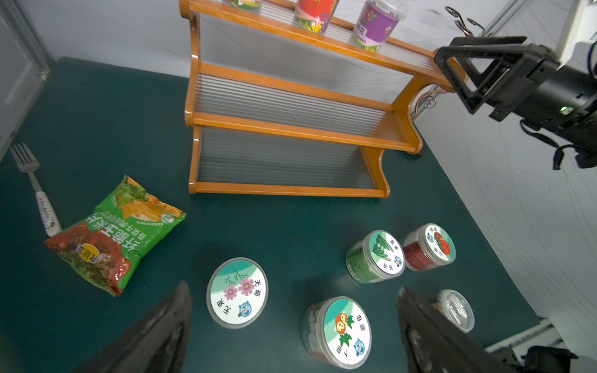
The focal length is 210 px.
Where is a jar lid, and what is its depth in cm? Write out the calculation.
Position in the image: (237, 288)
Edge pixels: (210, 281), (264, 305)
Span in pixels = √((264 − 210)² + (305 − 281)²) = 59 px
Actual span ≈ 8.1 cm
Depth = focal length × actual span / span in pixels = 210 × 8.1 / 59 = 28.8 cm
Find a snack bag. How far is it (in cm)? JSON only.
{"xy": [104, 245], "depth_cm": 30.3}
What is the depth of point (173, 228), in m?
0.381
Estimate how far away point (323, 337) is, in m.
0.294
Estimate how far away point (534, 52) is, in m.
0.194
